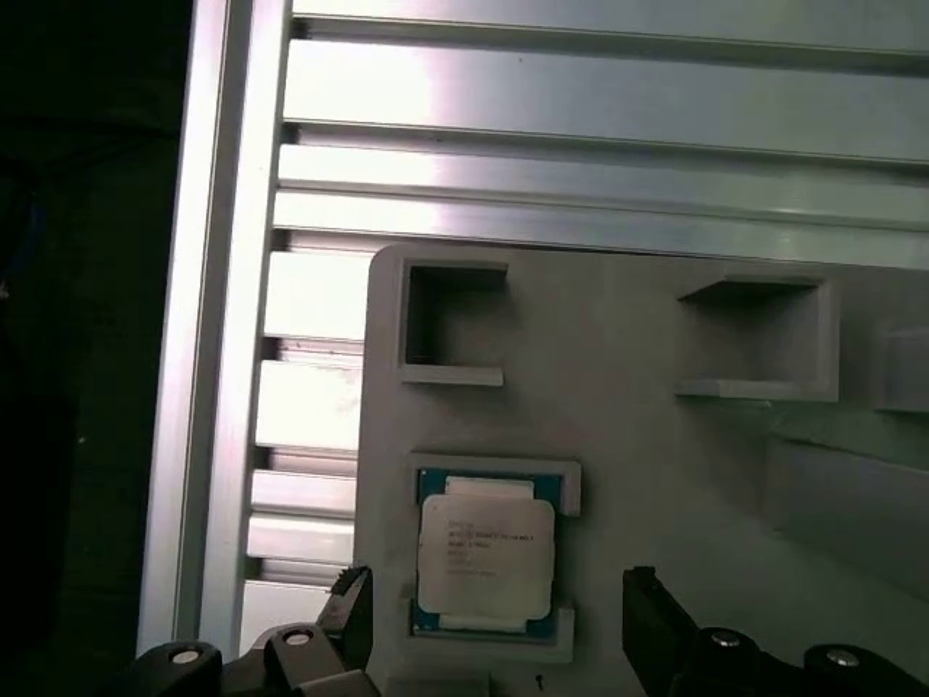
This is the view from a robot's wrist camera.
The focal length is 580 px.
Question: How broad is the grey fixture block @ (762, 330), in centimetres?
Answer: About 4.8cm.

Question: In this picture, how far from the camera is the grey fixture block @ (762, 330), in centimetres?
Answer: About 18.8cm.

